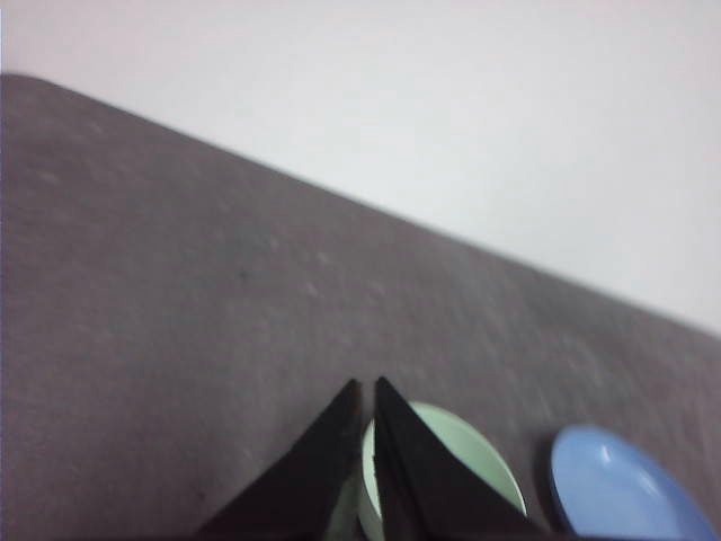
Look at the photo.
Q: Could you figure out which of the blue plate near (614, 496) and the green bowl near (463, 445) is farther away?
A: My answer is the blue plate.
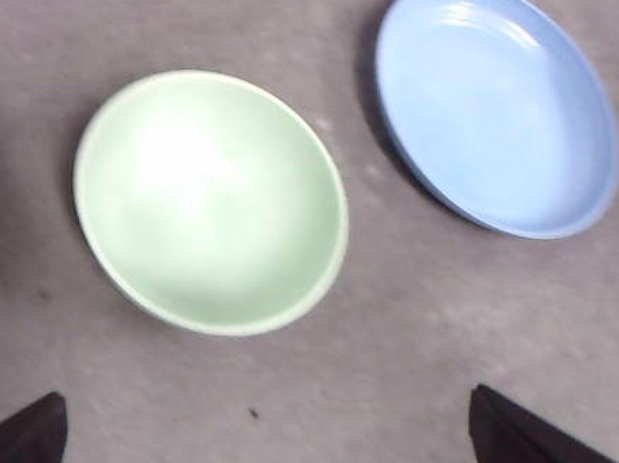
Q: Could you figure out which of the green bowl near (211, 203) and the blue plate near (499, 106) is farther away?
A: My answer is the blue plate.
